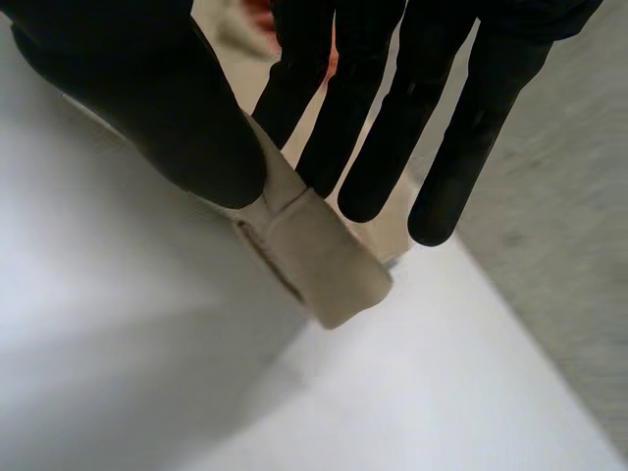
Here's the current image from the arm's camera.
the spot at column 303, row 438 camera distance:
0.232 m
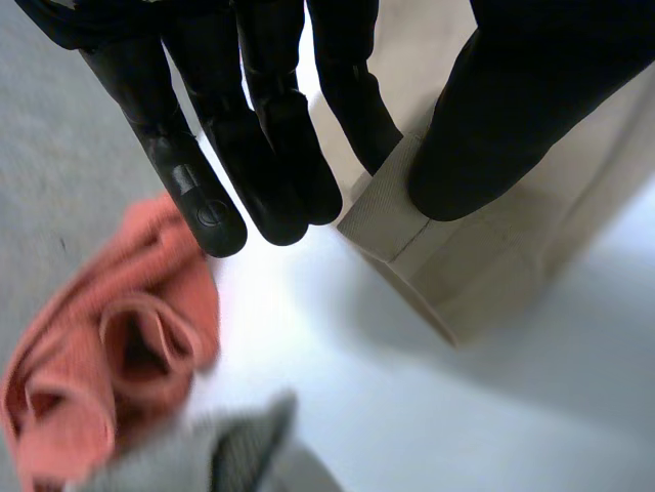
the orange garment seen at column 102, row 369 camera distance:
0.254 m
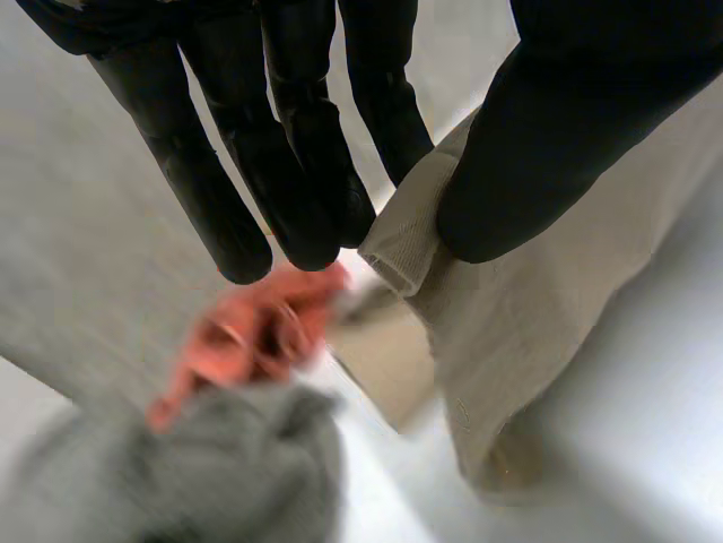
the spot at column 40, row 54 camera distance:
0.592 m
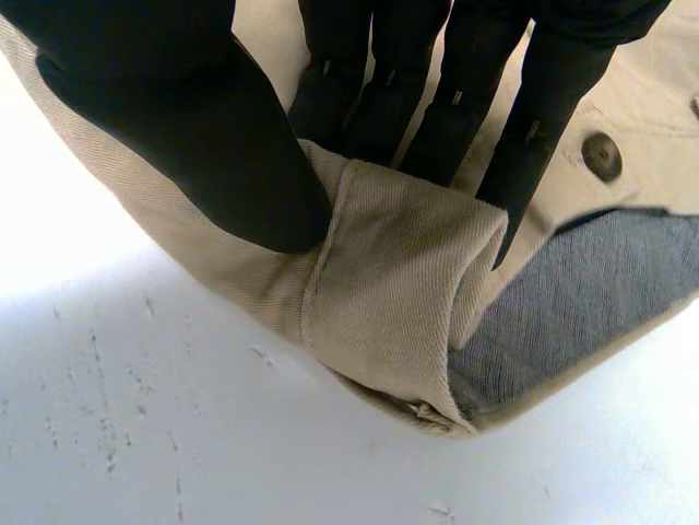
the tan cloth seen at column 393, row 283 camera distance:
0.109 m
